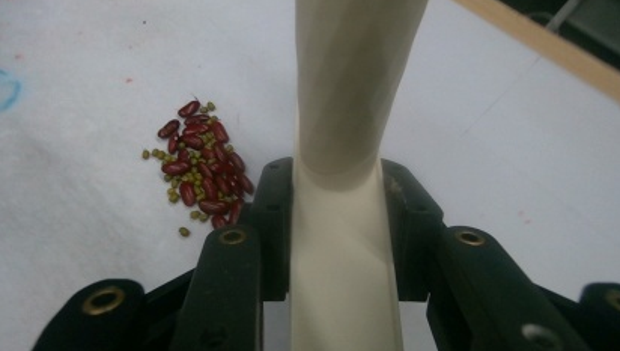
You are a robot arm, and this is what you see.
Measured from the camera, the beans seen at column 197, row 166 are 18.7 centimeters away.
Of pixel column 453, row 36 and pixel column 35, row 36, the one with the larger depth is pixel column 453, row 36.
In camera coordinates, pixel column 283, row 124 has a depth of 21.8 centimeters.
Relative to the camera, pixel column 491, row 146 sits at a depth of 24.0 centimeters.
The z-distance from the camera to pixel column 381, row 193 is 9.4 centimeters.
Relative to the camera, pixel column 599, row 241 sits at a depth of 21.2 centimeters.
The picture puts pixel column 504, row 205 at a depth of 21.4 centimeters.
